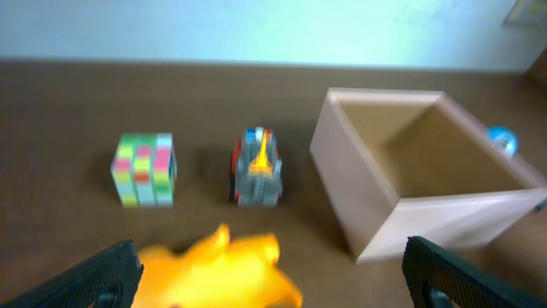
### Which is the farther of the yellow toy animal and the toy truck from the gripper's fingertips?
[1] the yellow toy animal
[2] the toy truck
[2] the toy truck

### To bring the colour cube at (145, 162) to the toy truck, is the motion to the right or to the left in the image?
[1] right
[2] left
[1] right

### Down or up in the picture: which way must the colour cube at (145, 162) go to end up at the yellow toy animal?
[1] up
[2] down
[2] down

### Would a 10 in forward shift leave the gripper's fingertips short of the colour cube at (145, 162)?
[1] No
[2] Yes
[1] No

